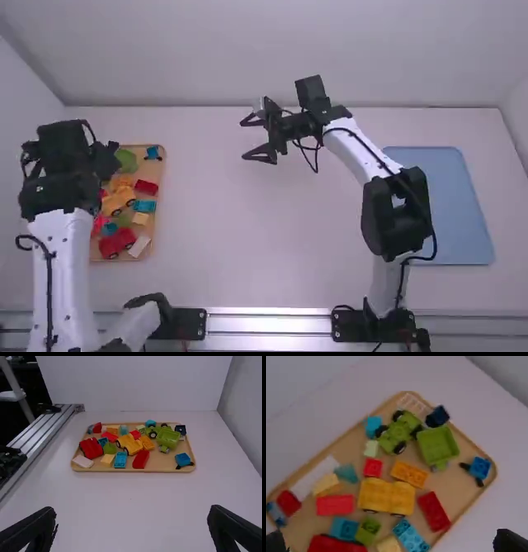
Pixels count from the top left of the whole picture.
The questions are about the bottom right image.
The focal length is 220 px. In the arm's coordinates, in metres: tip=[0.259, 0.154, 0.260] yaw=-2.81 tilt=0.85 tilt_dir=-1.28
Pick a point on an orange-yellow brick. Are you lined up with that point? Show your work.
Orange-yellow brick: pixel (410, 473)
Spot straight below the gripper: (383, 549)
Gap right in the picture ≈ 0.048 m
Gap up in the picture ≈ 0.128 m
Picture right, in the arm's axes = (cos(yaw), sin(yaw)) = (cos(-2.81), sin(-2.81)) = (-0.946, -0.326)
Picture up, in the arm's axes = (-sin(yaw), cos(yaw)) = (0.326, -0.946)
Move = gap right × picture right + gap up × picture up = 0.048 × (-0.946, -0.326) + 0.128 × (0.326, -0.946) = (-0.004, -0.137) m
New position = tip + move = (0.259, 0.154) + (-0.004, -0.137) = (0.255, 0.017) m
Length of the move = √((-0.004)² + (-0.137)²) = 0.137 m
Lined up (within 0.02 m)? 0.137 ≥ 0.02, so no
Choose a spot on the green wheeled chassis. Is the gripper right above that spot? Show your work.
Green wheeled chassis: pixel (399, 433)
Spot straight below the gripper: (383, 549)
Gap right in the picture ≈ 0.029 m
Gap up in the picture ≈ 0.208 m
Picture right, in the arm's axes = (cos(yaw), sin(yaw)) = (cos(-2.81), sin(-2.81)) = (-0.946, -0.326)
Picture up, in the arm's axes = (-sin(yaw), cos(yaw)) = (0.326, -0.946)
Move = gap right × picture right + gap up × picture up = 0.029 × (-0.946, -0.326) + 0.208 × (0.326, -0.946) = (0.040, -0.206) m
New position = tip + move = (0.259, 0.154) + (0.040, -0.206) = (0.299, -0.052) m
Length of the move = √(0.040² + (-0.206)²) = 0.210 m
Lined up (within 0.02 m)? 0.210 ≥ 0.02, so no
